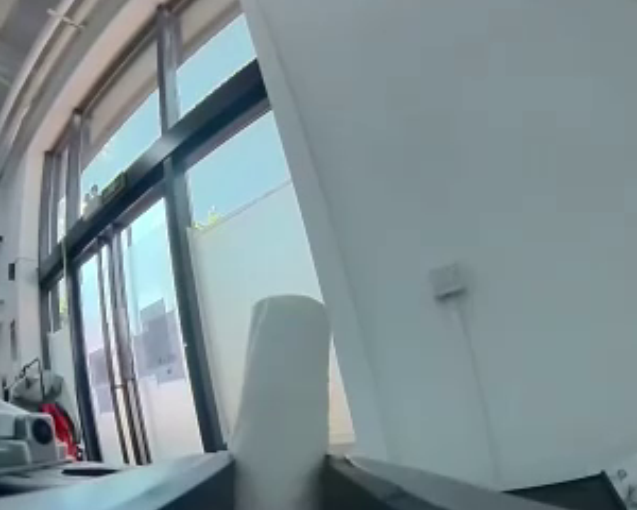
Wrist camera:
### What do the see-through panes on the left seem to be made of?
They seem to be made of glass.

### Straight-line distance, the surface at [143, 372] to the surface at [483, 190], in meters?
2.14 metres

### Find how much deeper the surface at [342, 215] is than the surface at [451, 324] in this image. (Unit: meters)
0.20 metres

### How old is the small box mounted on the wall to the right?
I can't tell its age from a photo.

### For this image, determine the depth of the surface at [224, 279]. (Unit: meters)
1.68 metres

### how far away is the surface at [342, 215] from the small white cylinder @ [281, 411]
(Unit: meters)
0.97 metres

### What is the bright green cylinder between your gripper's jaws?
The cylinder is white, not green.

